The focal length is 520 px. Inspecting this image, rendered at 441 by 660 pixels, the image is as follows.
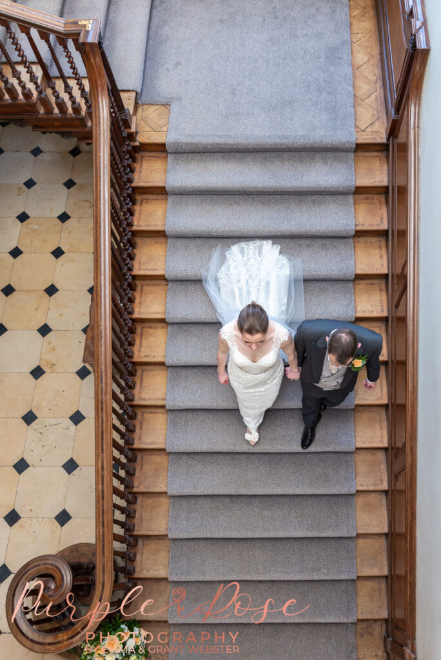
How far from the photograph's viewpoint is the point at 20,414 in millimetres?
5281

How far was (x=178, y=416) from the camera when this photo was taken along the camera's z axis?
4.50 m

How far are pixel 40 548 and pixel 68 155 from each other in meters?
4.23

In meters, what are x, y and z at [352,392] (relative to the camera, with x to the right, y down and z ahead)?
(1.11, 0.53, 4.38)

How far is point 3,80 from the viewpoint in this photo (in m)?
4.05

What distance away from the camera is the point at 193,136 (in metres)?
4.61

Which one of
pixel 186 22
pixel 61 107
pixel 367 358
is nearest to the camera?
pixel 367 358

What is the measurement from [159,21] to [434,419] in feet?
14.5

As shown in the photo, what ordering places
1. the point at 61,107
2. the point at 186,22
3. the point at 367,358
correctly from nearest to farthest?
the point at 367,358, the point at 61,107, the point at 186,22

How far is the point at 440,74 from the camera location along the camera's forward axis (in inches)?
137

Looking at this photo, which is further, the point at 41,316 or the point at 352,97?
the point at 41,316

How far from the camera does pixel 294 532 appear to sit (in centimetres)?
429

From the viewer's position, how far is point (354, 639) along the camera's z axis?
4250mm

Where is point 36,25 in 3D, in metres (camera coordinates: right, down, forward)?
(-1.27, -2.11, 3.62)

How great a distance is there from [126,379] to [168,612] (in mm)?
1944

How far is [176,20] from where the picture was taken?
5078 mm

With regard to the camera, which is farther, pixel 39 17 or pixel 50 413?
pixel 50 413

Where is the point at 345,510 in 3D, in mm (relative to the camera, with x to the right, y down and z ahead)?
(1037, 1499, 4348)

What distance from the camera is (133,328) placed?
15.0 ft

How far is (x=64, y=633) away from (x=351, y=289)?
3.36 meters

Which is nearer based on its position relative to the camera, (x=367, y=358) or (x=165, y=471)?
(x=367, y=358)

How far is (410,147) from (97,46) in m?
2.39

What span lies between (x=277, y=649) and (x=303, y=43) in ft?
17.6
